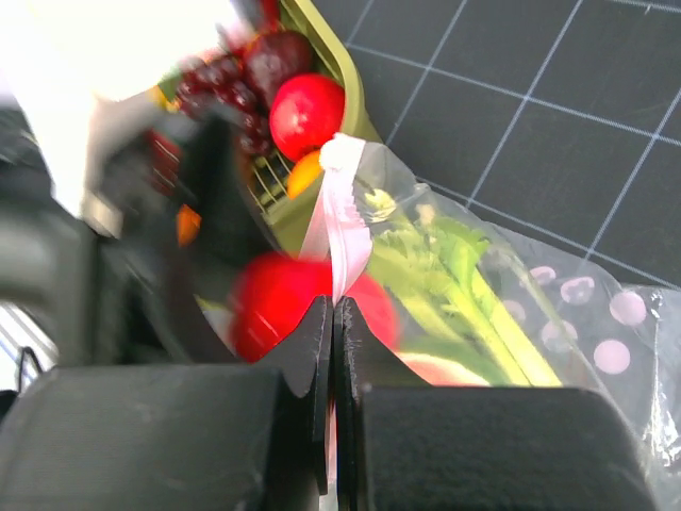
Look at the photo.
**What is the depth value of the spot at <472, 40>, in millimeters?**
411

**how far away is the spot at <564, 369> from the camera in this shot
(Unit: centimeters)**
32.6

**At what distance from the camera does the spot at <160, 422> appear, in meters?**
0.032

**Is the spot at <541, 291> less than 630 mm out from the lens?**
Yep

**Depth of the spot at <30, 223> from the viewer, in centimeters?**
12.2

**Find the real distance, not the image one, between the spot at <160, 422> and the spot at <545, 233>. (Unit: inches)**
14.9

